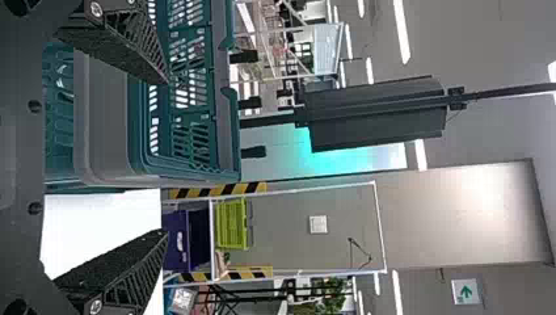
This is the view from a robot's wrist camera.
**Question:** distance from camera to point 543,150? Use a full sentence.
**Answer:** Measured from the camera, point 543,150 is 1.89 metres away.

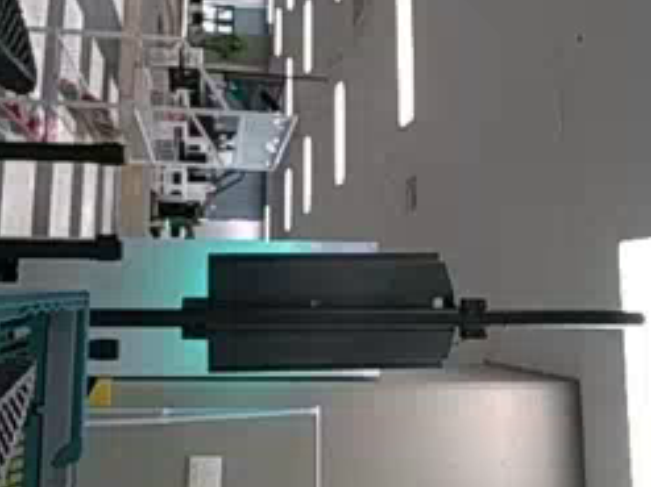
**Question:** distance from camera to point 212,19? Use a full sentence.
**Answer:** Measured from the camera, point 212,19 is 5.73 metres away.

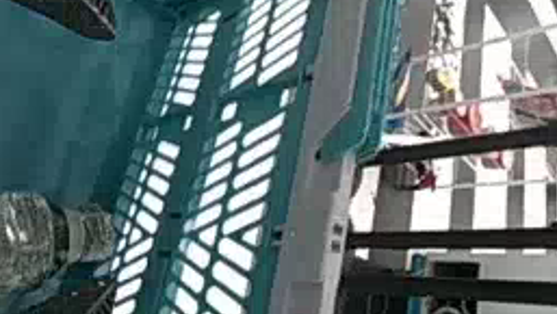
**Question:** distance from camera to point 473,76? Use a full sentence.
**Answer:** Measured from the camera, point 473,76 is 3.12 metres away.

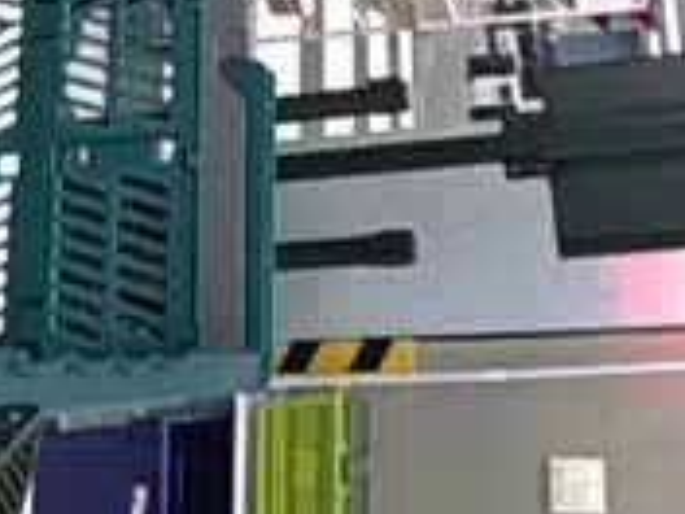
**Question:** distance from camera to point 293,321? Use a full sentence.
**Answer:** Measured from the camera, point 293,321 is 2.26 metres away.

